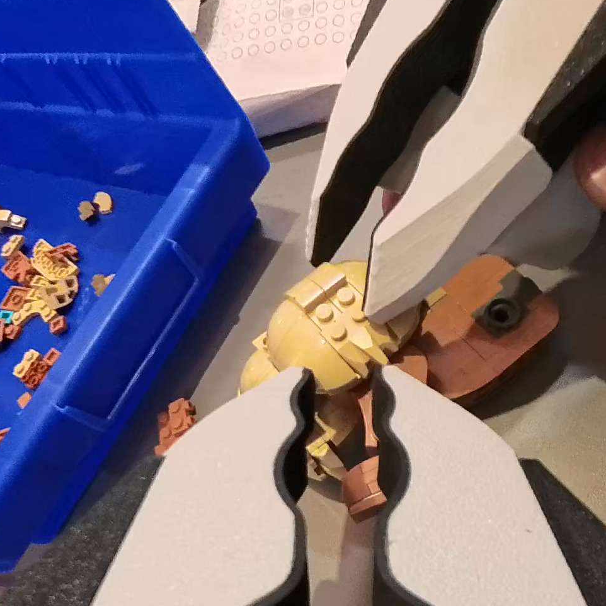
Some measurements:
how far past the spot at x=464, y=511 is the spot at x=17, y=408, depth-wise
Close to 19.5 centimeters.
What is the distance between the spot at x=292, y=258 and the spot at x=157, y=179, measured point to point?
About 10.3 centimeters.
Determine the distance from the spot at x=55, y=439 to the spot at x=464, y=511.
My estimate is 16.4 centimeters.
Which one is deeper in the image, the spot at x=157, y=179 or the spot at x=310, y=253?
That would be the spot at x=157, y=179.
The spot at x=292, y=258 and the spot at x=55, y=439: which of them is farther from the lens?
That's the spot at x=292, y=258.
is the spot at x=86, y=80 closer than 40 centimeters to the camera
Yes
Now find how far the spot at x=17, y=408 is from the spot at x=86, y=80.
About 16.2 centimeters, straight-line.
